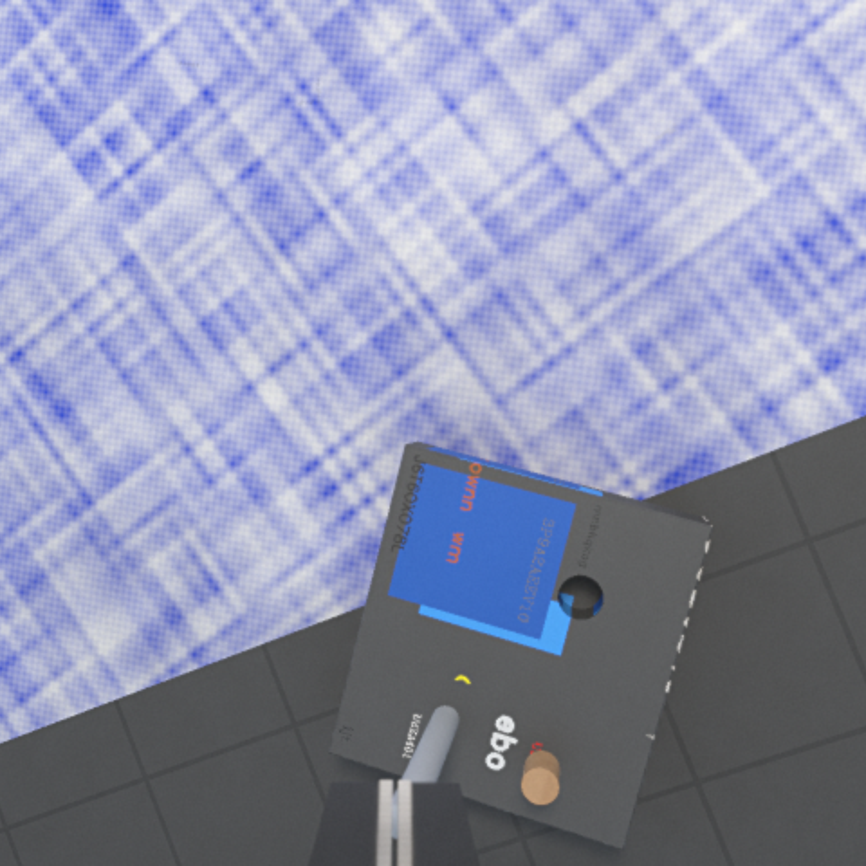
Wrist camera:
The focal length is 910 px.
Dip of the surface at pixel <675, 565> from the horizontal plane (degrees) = 0
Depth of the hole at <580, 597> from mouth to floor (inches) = 0.4
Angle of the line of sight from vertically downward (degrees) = 9
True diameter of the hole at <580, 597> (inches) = 0.4
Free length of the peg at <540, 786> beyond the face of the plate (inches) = 0.4
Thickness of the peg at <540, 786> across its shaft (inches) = 0.3
